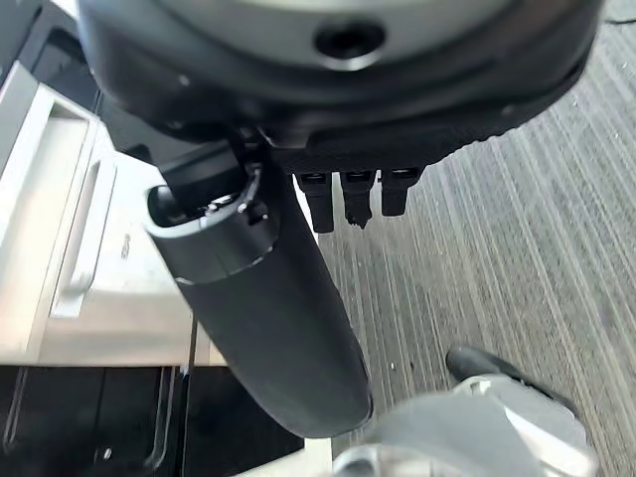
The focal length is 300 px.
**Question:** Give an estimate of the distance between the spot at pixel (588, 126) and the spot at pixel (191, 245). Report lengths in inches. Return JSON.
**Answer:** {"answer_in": 30.8}

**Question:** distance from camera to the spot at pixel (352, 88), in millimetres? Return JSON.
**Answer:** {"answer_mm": 48}

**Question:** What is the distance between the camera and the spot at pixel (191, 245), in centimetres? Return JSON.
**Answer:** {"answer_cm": 6.6}

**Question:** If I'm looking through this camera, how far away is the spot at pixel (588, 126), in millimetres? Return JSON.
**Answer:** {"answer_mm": 573}

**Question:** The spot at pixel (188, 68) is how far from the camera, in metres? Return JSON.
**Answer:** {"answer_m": 0.046}

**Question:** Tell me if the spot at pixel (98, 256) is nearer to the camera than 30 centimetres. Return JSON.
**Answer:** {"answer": false}

